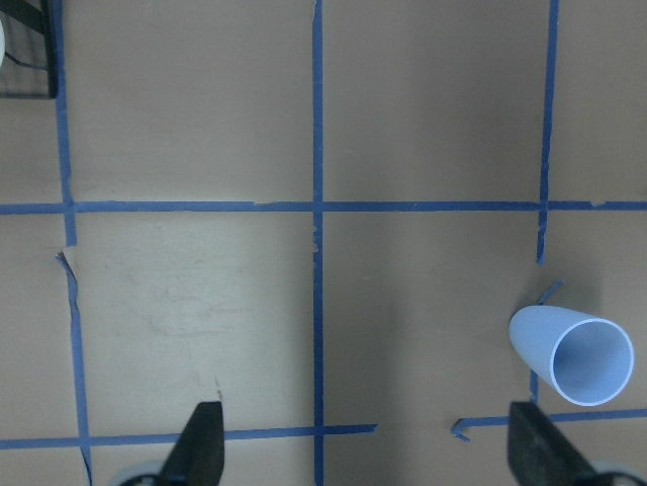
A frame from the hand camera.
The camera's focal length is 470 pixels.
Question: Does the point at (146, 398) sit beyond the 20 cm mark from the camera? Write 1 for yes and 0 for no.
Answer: 1

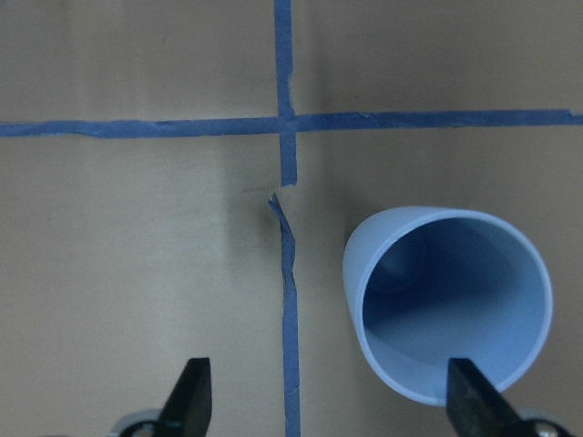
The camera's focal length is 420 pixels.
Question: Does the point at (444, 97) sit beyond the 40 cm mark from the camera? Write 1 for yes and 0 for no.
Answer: 0

